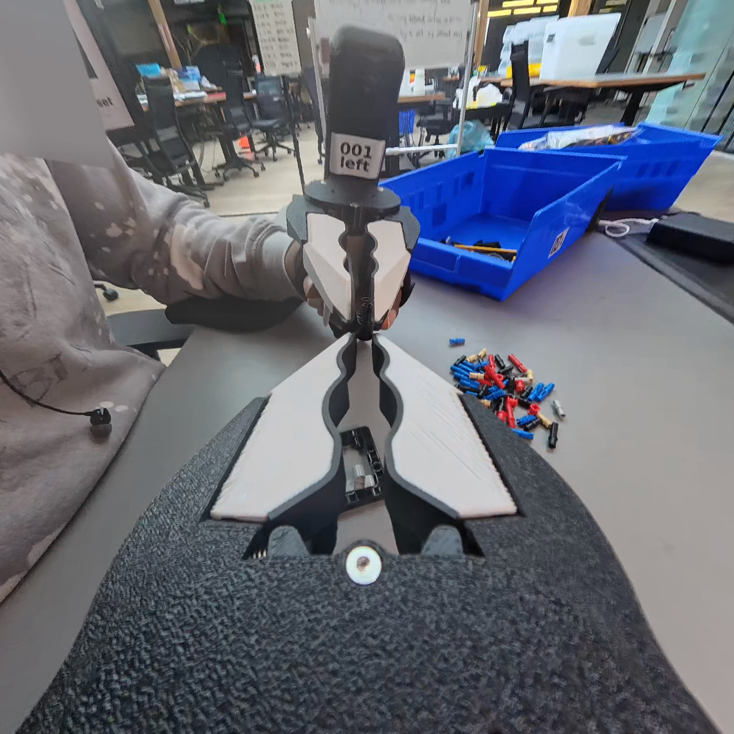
| the surface at (126, 421) to the surface at (167, 418) dist | 1.1 inches |
| the surface at (512, 399) vs the surface at (264, 208) closest | the surface at (512, 399) |
| sensor-to-surface at (167, 418) distance | 10.5 inches |
| camera-to-surface at (648, 422) distance | 9.2 inches |
| the surface at (356, 280) z-depth | 9.4 inches |
| deeper object, the surface at (126, 421) vs the surface at (646, 135) | the surface at (646, 135) |
| real distance the surface at (646, 135) to the surface at (648, 422) | 27.3 inches |
| the surface at (356, 280) to the surface at (264, 208) straight line | 132.7 inches |
